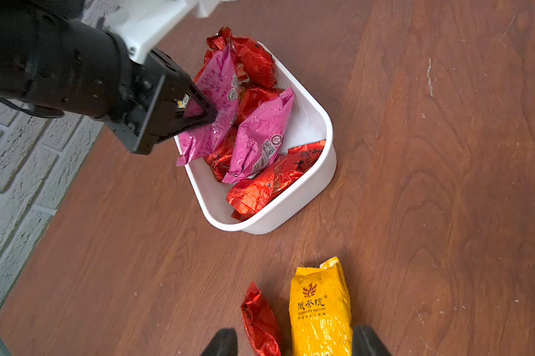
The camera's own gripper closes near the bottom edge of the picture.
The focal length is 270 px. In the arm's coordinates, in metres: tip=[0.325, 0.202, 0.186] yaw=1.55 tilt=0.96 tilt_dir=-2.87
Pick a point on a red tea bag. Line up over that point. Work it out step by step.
Red tea bag: pixel (263, 337)
Where the gripper would land: (371, 335)
Offset right in the picture ≈ -0.085 m
Offset up in the picture ≈ -0.002 m
Picture right, in the arm's axes = (cos(yaw), sin(yaw)) = (cos(1.55), sin(1.55)) = (0.021, 1.000)
Picture up, in the arm's axes = (-sin(yaw), cos(yaw)) = (-1.000, 0.021)
Move = offset right × picture right + offset up × picture up = -0.085 × (0.021, 1.000) + (-0.002) × (-1.000, 0.021) = (0.000, -0.085) m
Target = tip + move = (0.325, 0.202) + (0.000, -0.085) = (0.325, 0.117) m
Distance to move = √(0.000² + (-0.085)²) = 0.085 m
Already lined up (within 0.02 m)? 0.085 ≥ 0.02, so no
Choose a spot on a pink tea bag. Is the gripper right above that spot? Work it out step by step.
Pink tea bag: pixel (216, 92)
Where the gripper would land: (371, 335)
Offset right in the picture ≈ -0.135 m
Offset up in the picture ≈ 0.230 m
Picture right, in the arm's axes = (cos(yaw), sin(yaw)) = (cos(1.55), sin(1.55)) = (0.021, 1.000)
Picture up, in the arm's axes = (-sin(yaw), cos(yaw)) = (-1.000, 0.021)
Move = offset right × picture right + offset up × picture up = -0.135 × (0.021, 1.000) + 0.230 × (-1.000, 0.021) = (-0.233, -0.130) m
Target = tip + move = (0.325, 0.202) + (-0.233, -0.130) = (0.092, 0.072) m
Distance to move = √((-0.233)² + (-0.130)²) = 0.267 m
Lined up (within 0.02 m)? 0.267 ≥ 0.02, so no
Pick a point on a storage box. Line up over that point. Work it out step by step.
Storage box: pixel (298, 200)
Where the gripper would land: (371, 335)
Offset right in the picture ≈ -0.057 m
Offset up in the picture ≈ 0.118 m
Picture right, in the arm's axes = (cos(yaw), sin(yaw)) = (cos(1.55), sin(1.55)) = (0.021, 1.000)
Picture up, in the arm's axes = (-sin(yaw), cos(yaw)) = (-1.000, 0.021)
Move = offset right × picture right + offset up × picture up = -0.057 × (0.021, 1.000) + 0.118 × (-1.000, 0.021) = (-0.119, -0.055) m
Target = tip + move = (0.325, 0.202) + (-0.119, -0.055) = (0.206, 0.147) m
Distance to move = √((-0.119)² + (-0.055)²) = 0.131 m
Already lined up (within 0.02 m)? 0.131 ≥ 0.02, so no
